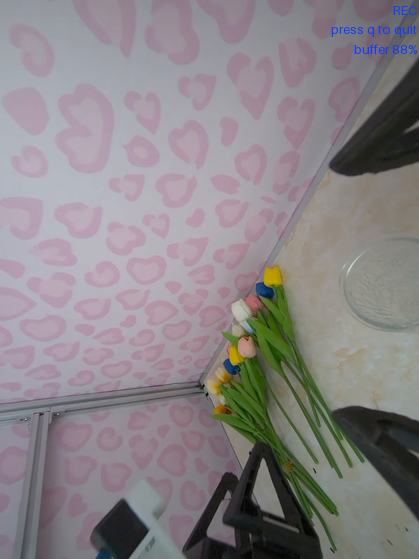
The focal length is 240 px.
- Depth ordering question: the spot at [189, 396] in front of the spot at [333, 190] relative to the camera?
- No
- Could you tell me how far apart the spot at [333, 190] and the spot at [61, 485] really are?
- 764mm
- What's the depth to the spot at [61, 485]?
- 460mm
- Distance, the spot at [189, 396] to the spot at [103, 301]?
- 441mm
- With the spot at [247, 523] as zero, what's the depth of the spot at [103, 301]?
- 315mm
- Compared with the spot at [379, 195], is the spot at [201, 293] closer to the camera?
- No
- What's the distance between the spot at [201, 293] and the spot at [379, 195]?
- 359mm
